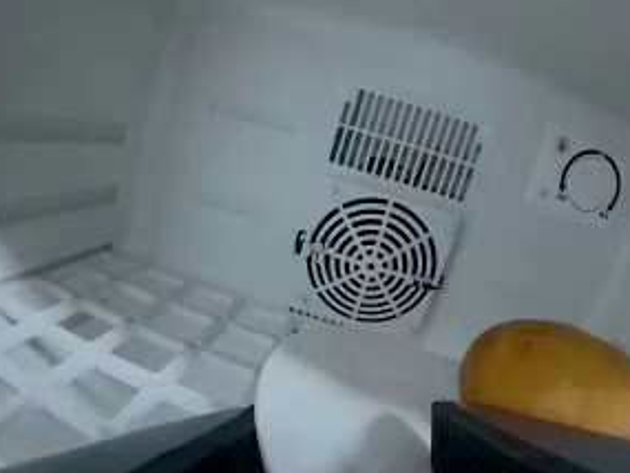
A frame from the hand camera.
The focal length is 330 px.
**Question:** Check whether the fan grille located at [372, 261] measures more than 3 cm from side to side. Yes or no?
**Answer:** Yes.

